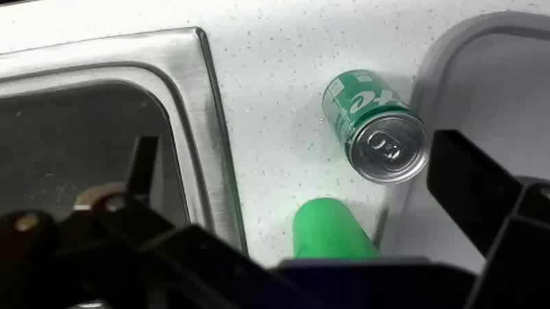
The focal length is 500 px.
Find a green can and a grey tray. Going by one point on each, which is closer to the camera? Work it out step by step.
Green can: at (378, 127), depth ≈ 33.8 cm
Grey tray: at (527, 76), depth ≈ 42.2 cm
Compare the depths: 33.8 < 42.2
Closer to the camera: green can
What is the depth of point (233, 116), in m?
0.449
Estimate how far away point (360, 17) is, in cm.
41.6
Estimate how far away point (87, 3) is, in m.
0.423
